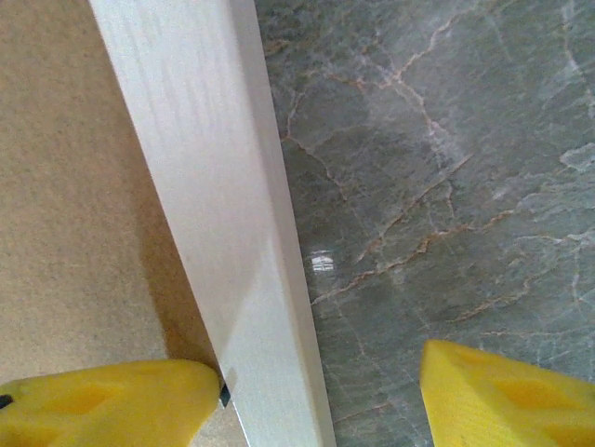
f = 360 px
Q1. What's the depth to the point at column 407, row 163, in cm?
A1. Estimated at 8.1 cm.

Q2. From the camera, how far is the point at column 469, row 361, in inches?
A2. Depth: 3.0 in.

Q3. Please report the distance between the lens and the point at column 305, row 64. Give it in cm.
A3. I'd estimate 7.3 cm.

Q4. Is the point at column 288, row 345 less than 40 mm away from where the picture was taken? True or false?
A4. false

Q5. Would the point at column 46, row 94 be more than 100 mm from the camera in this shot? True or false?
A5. false

